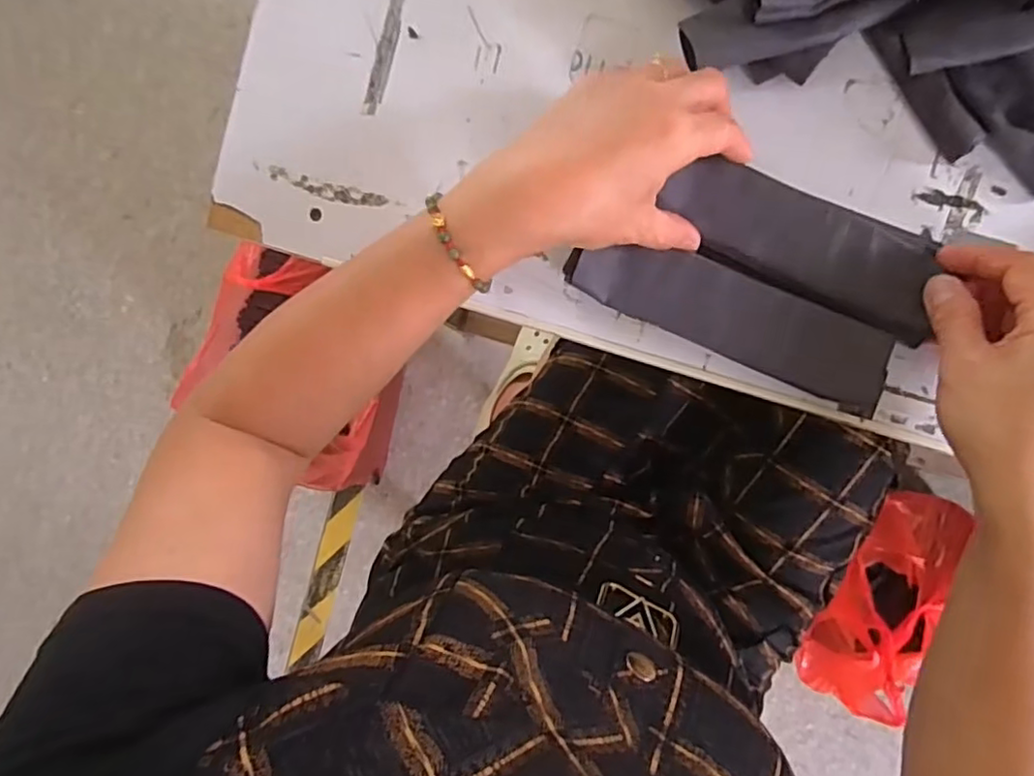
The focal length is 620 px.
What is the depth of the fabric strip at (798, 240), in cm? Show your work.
Edges: (657, 198), (926, 314)
Physical size ≈ 16.8 cm
Apparent size = √((926 - 657)² + (314 - 198)²) = 293 px
Depth = focal length · physical size / apparent size = 620 · 16.8 / 293 = 35.5 cm
